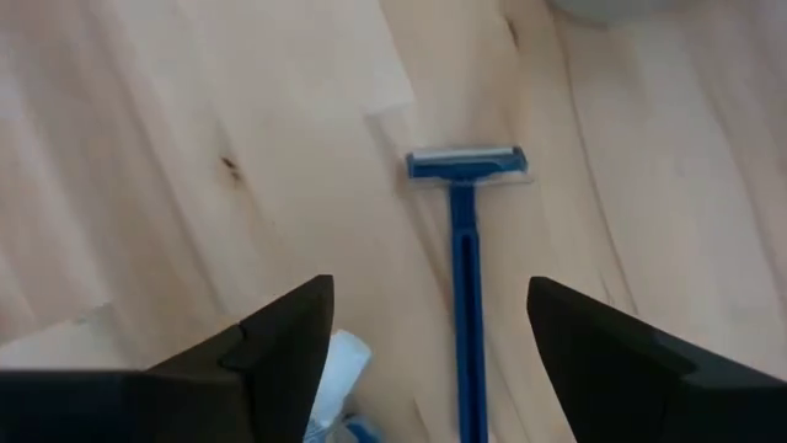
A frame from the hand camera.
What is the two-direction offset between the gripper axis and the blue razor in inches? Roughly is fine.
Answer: 1 in right and 1 in up in the gripper's frame.
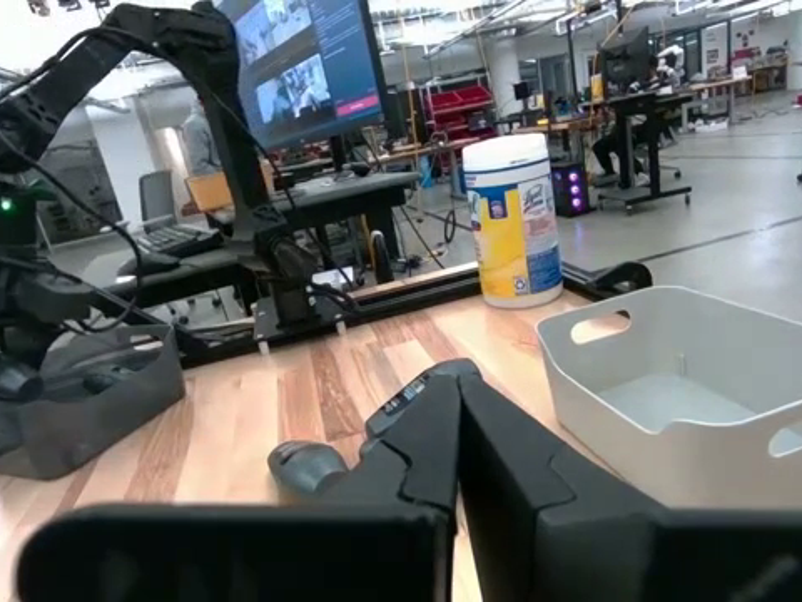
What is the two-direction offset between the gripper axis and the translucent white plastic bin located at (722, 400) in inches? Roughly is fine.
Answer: 9 in right and 6 in down in the gripper's frame.
